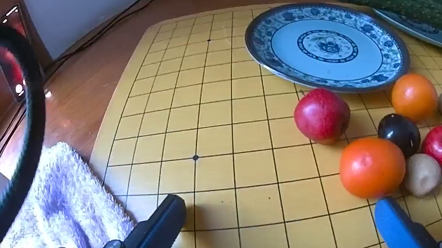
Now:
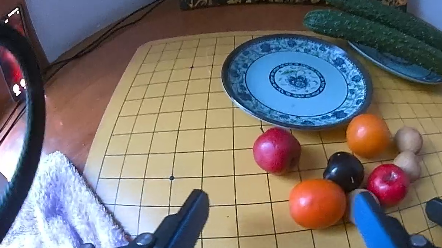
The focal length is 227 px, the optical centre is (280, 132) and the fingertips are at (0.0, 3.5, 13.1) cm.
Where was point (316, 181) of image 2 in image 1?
[375, 143]
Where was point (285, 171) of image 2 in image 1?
[334, 138]
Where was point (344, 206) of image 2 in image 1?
[404, 173]
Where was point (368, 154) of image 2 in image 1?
[417, 117]
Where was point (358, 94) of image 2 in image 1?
[394, 58]
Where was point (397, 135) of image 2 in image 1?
[441, 99]
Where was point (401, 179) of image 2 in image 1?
out of view
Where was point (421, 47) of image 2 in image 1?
out of view
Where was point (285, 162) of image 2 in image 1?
[336, 125]
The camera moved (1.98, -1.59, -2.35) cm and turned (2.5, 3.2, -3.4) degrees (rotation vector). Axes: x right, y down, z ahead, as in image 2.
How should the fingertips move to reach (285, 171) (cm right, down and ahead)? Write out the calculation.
Same point in image 1: (334, 138)
Lens distortion: small
With the camera's turn undone = (334, 138) rotated by (-2.5, -3.2, 3.4) degrees = (320, 151)
Parallax in x = 320 - 285 = 35 px
Pixels from centre = 320 - 280 = 40 px
Depth = (focal length · move right - pixels from centre · move ahead) / parallax = (227 · 1.98 - 40 · (-2.35)) / 35 = (449.46 - (-94)) / 35 = 543.46 / 35 = 15.5 cm
Right of the camera = (x - centre x) · depth / focal length = (285 - 280) · 15.5 / 227 = 0.3 cm
Down from the camera = (y - centre y) · depth / focal length = (171 - 132) · 15.5 / 227 = 2.7 cm
Offset = (right, down, depth) - fingertips = (0.3, 2.7, 15.5) - (0.0, 3.5, 13.1) = (0.3, -0.8, 2.4) cm
Would closing now pinch that exact spot? no
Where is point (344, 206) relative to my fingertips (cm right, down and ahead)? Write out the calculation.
Same point in image 1: (404, 173)
Lens distortion: too large to triangulate
Depth ≈ 12.9 cm
Right of the camera ≈ 3.9 cm
Down from the camera ≈ 4.5 cm
Offset = (right, down, depth) - fingertips = (3.9, 4.5, 12.9) - (0.0, 3.5, 13.1) = (3.9, 1.0, -0.2) cm
Would closing now pinch that exact spot? maybe
